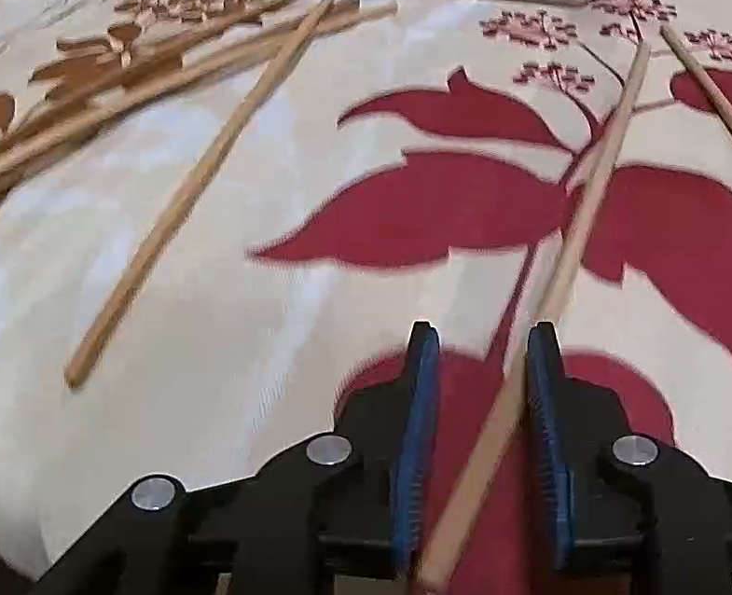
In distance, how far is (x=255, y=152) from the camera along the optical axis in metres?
0.20

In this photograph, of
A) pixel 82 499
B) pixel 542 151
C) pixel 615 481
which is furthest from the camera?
pixel 542 151

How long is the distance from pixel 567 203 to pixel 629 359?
0.06 meters

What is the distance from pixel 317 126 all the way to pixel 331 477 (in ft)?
0.54

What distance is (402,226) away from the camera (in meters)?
0.17

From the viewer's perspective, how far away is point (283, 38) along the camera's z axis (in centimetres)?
27.1

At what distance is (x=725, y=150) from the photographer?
0.609ft

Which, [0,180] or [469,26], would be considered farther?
[469,26]

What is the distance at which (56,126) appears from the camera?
23.8 centimetres

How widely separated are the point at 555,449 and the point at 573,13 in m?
0.29

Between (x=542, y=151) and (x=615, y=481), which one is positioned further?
(x=542, y=151)

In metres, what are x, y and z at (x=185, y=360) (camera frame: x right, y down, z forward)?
(-0.048, 0.017, 0.146)

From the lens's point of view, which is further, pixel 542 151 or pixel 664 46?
pixel 664 46

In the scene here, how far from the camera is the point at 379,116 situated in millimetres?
216

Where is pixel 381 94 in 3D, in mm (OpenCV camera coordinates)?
(5, -83, 228)

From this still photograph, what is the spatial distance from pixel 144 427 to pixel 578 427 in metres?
0.10

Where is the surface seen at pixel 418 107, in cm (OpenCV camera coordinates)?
(2.0, -7.5, 21.8)

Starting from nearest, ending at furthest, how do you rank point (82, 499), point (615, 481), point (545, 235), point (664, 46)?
point (615, 481) → point (82, 499) → point (545, 235) → point (664, 46)

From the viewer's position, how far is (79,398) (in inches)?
5.47

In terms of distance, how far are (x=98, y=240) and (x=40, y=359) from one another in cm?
5.0

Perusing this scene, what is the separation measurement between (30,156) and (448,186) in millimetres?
177

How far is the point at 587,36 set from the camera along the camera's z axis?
262mm

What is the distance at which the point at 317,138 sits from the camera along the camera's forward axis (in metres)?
0.21
